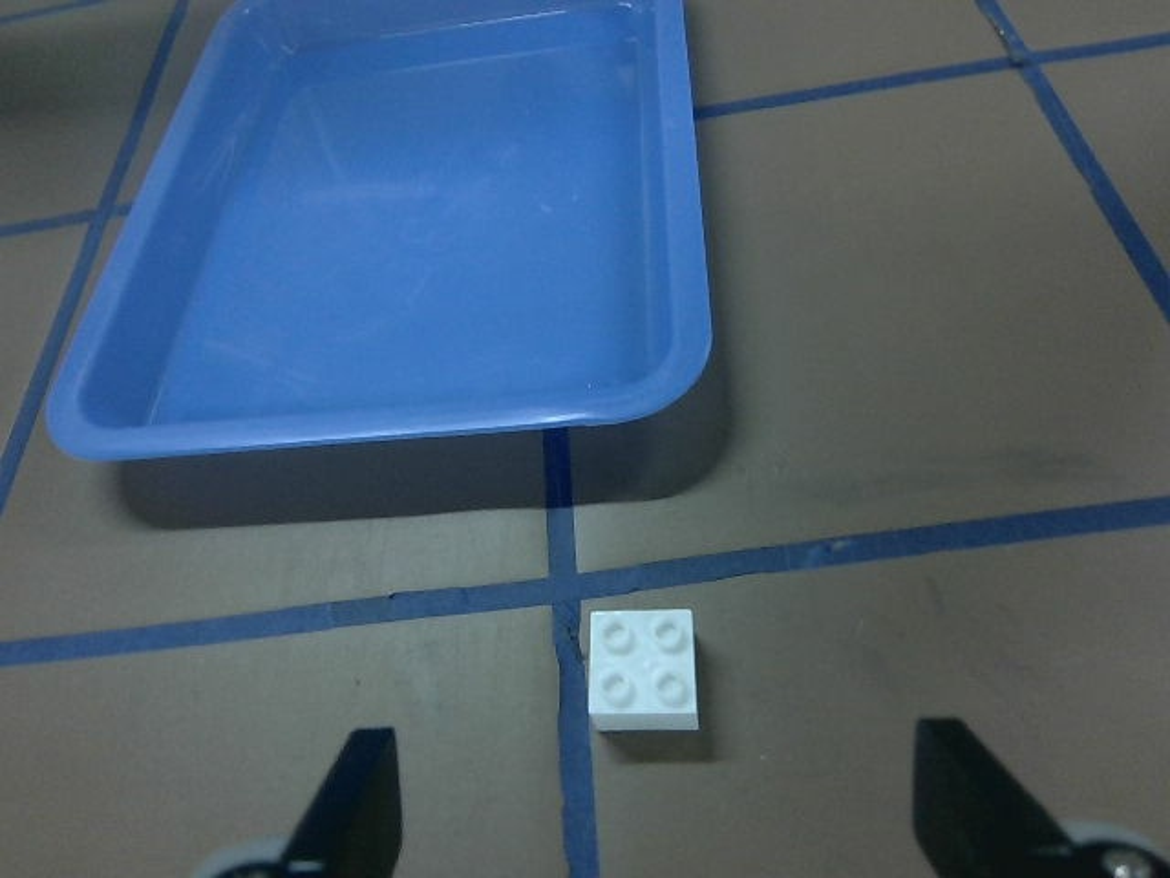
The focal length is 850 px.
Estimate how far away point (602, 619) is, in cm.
26.2
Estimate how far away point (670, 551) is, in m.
0.294
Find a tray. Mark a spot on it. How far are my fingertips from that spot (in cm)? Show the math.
Where the fingertips would meet: pixel (651, 745), depth: about 16.0 cm
Tray: pixel (415, 220), depth: about 41.1 cm
Ahead = object depth - fingertip depth = 41.1 - 16.0 = 25.1 cm
Right of the fingertips: about -9.5 cm
Down from the fingertips: about -16.3 cm
Distance = sqrt(ahead^2 + right^2 + down^2) = sqrt(25.1^2 + (-9.5)^2 + (-16.3)^2) = 31.4 cm
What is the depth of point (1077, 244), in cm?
34.3
